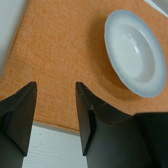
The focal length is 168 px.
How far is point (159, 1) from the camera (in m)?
0.545
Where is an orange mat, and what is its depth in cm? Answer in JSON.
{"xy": [64, 39], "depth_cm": 28.0}
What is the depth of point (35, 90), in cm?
14.1
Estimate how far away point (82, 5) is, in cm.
33.1
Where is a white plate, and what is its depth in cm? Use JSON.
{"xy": [135, 54], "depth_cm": 36.9}
